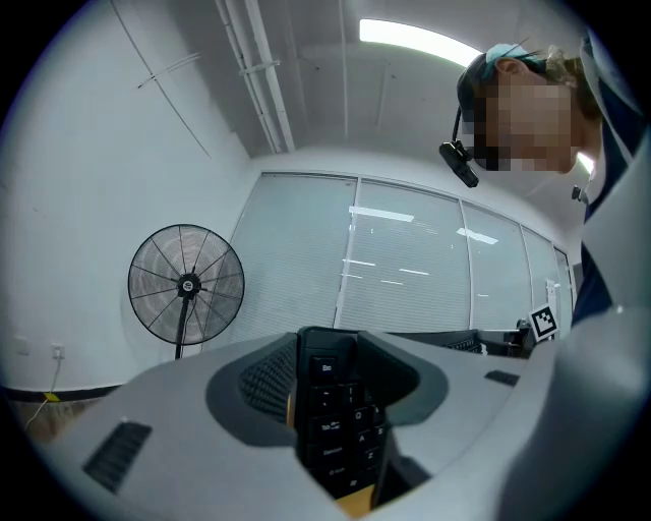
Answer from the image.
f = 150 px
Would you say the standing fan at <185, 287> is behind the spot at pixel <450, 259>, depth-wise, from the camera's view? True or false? False.
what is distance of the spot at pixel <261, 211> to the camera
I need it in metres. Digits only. 1.326
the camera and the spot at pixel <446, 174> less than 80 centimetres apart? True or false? False.
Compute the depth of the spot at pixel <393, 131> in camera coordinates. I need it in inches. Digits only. 60.7
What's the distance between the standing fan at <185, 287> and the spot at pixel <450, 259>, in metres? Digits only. 1.917
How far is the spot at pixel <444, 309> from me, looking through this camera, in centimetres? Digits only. 96.1
